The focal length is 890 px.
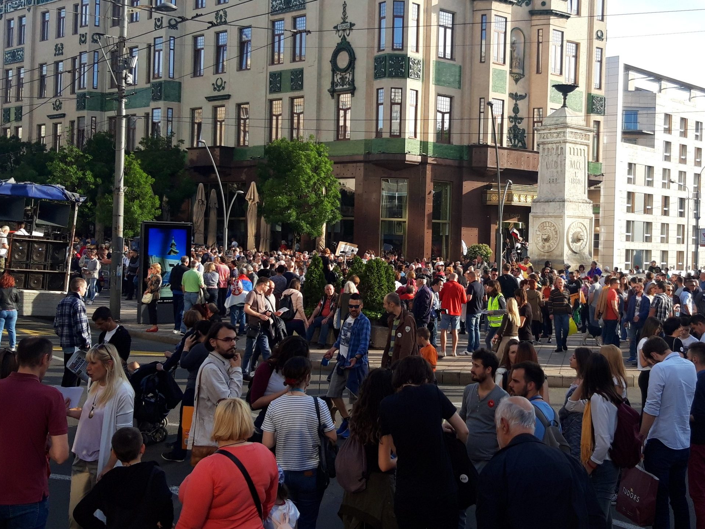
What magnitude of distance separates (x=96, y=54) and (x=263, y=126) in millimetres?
13940

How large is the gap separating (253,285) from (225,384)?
1321 centimetres

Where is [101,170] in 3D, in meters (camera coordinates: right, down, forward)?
(-12.89, -4.84, 45.23)

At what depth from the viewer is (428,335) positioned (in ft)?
35.0

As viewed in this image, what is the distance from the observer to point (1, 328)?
15.7 meters

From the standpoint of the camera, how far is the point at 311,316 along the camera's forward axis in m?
18.4

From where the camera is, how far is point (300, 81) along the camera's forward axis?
142 ft

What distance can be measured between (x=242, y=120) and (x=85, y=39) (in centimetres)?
1411

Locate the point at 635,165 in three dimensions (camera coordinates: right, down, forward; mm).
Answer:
(19228, -6749, 60785)

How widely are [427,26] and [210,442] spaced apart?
119 feet

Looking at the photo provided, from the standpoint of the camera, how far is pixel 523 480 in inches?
172

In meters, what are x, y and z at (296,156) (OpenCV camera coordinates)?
(-2.40, -4.58, 37.64)

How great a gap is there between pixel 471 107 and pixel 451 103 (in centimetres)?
104

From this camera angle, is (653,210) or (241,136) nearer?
(241,136)

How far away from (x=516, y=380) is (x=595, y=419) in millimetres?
646

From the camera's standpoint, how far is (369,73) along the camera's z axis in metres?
40.9

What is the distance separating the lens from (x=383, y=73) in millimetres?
40427

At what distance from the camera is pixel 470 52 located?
42.7 meters

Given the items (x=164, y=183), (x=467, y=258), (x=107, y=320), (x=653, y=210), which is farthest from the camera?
(x=653, y=210)

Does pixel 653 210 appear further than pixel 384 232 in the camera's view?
Yes

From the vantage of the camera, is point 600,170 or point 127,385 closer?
point 127,385

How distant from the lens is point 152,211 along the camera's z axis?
37474 millimetres

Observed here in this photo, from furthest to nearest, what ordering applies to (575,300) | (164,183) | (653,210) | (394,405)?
(653,210) > (164,183) > (575,300) > (394,405)
